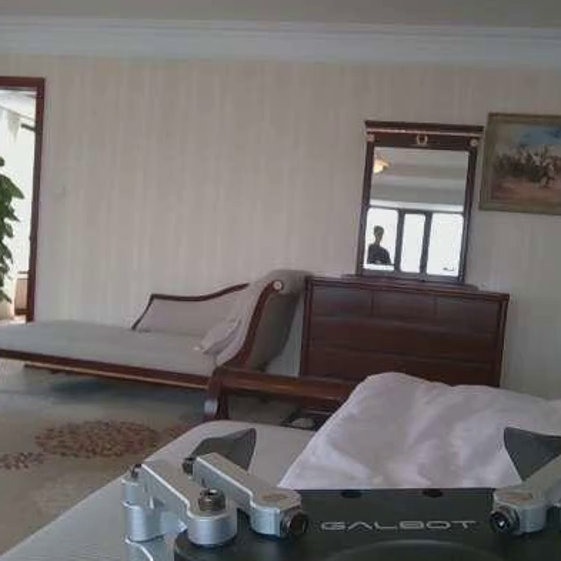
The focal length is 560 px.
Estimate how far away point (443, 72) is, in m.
3.507
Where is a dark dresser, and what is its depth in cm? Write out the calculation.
Pixel: (369, 326)
Endpoints: (304, 324), (502, 338)
Apparent size = √((502 - 304)² + (338 - 324)²) = 198 px
Actual size ≈ 111.5 cm
Depth = focal length × actual size / apparent size = 560 × 111.5 / 198 = 315.4 cm
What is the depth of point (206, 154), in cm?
375.9
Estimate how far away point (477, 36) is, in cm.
345.8
